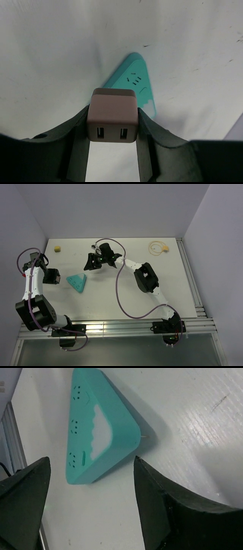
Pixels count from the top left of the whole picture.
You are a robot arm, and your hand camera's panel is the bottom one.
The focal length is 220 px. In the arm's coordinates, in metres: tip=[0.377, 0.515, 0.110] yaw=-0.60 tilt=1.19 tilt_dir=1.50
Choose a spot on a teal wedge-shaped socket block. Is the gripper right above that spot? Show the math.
Teal wedge-shaped socket block: pixel (97, 421)
Where the gripper would land: (168, 457)
Offset right in the picture ≈ -0.048 m
Offset up in the picture ≈ 0.035 m
Picture right, in the arm's axes = (cos(yaw), sin(yaw)) = (cos(-0.60), sin(-0.60)) = (0.825, -0.565)
Picture up, in the arm's axes = (-sin(yaw), cos(yaw)) = (0.565, 0.825)
Move = offset right * picture right + offset up * picture up = -0.048 * (0.825, -0.565) + 0.035 * (0.565, 0.825) = (-0.020, 0.056) m
Target = tip + move = (0.377, 0.515) + (-0.020, 0.056) = (0.357, 0.571) m
Length of the move = sqrt((-0.020)^2 + 0.056^2) = 0.059 m
Lined up (within 0.02 m)? 0.059 >= 0.02, so no
